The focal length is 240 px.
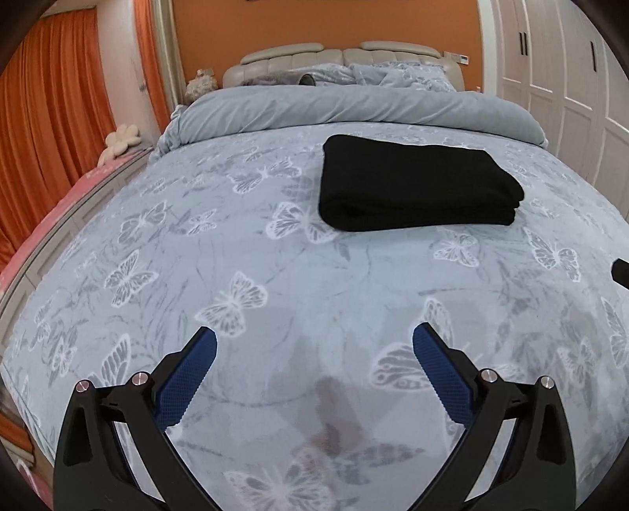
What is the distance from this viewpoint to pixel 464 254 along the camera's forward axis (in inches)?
9.48

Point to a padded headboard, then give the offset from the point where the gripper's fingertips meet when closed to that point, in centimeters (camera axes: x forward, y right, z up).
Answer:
(338, 55), offset (118.3, 18.3, 149.0)

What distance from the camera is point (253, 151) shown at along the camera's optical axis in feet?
2.047

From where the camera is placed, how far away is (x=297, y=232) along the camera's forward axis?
12.08 inches

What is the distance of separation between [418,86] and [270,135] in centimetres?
90.0

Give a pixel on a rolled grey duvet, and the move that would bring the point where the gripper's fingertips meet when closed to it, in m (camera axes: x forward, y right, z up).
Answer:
(353, 106), offset (0.632, 0.149, 0.584)

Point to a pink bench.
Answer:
(58, 213)

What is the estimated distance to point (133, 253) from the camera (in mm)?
321

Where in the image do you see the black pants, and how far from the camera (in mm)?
[416,184], 273 mm

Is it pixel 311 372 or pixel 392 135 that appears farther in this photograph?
pixel 392 135

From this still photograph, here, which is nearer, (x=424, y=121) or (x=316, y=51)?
(x=424, y=121)

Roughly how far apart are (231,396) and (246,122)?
967mm

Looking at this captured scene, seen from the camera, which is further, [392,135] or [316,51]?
[316,51]

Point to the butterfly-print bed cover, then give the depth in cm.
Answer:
(275,282), 24.6 cm

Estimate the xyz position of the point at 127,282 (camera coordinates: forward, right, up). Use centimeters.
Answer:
(26.9, -26.4, -3.9)

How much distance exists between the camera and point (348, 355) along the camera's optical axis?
179 millimetres

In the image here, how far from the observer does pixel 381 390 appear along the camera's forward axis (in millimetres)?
153

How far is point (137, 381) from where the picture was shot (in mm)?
59

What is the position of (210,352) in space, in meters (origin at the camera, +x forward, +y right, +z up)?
(0.102, -0.049, -0.046)

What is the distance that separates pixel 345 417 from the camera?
0.463 ft

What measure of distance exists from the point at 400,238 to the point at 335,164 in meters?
0.135

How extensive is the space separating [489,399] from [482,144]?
0.819 meters
